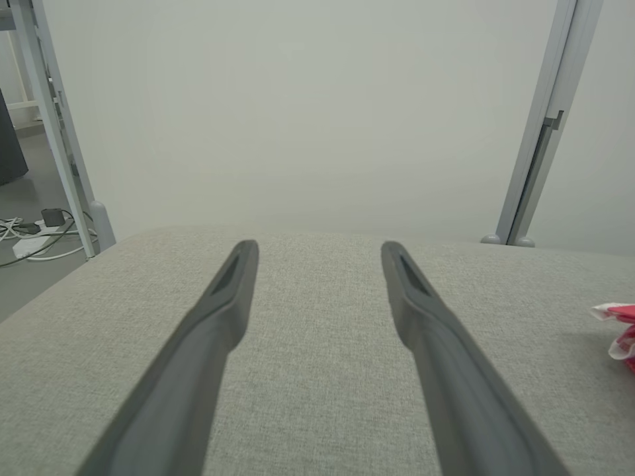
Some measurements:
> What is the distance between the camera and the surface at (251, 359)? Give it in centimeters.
About 24.8 centimeters.
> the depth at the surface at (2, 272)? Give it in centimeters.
Somewhere near 105.9 centimeters.
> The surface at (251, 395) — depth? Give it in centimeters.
Roughly 22.3 centimeters from the viewpoint.
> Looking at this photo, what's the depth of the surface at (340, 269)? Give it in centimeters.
The depth is 36.1 centimeters.
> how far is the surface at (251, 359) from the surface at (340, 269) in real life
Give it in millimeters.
Somewhere around 147 millimeters.
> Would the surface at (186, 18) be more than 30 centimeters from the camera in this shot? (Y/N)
Y
